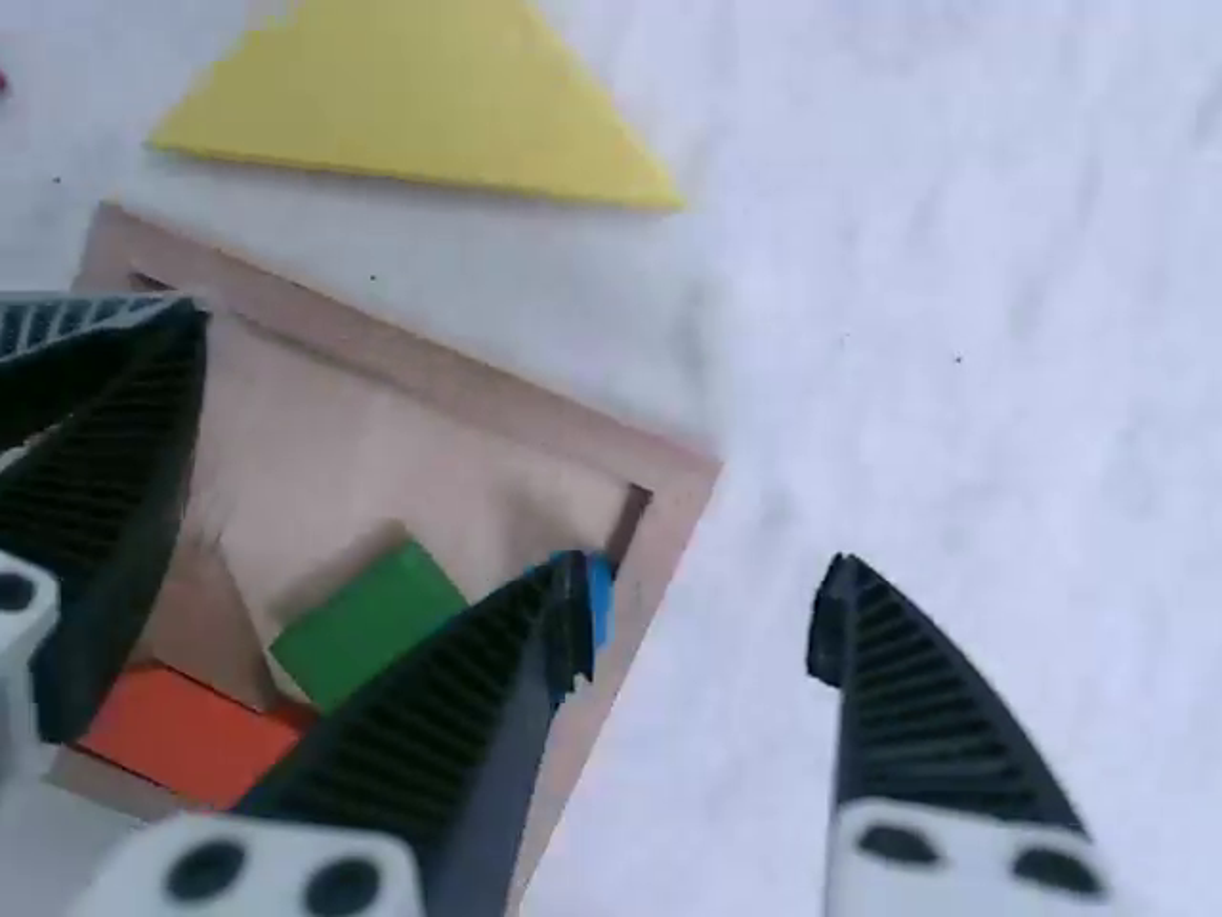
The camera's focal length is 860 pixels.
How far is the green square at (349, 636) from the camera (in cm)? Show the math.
Real span ≈ 3.6 cm
Edges: (293, 679), (438, 568)
Apparent span = √((438 − 293)² + (679 − 568)²) = 183 px
Distance = focal length × real span ÷ apparent span = 860 × 3.6 ÷ 183 = 16.9 cm
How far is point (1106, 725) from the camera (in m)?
0.178
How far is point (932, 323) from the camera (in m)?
0.159
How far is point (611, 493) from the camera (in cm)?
16.4
